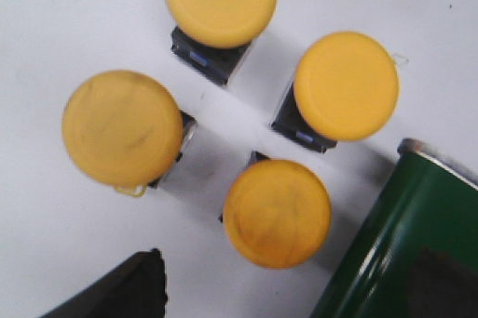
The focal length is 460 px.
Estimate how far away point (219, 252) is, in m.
0.230
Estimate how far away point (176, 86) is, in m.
0.226
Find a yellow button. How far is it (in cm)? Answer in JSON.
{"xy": [346, 87], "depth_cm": 16.2}
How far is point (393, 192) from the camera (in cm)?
17.8
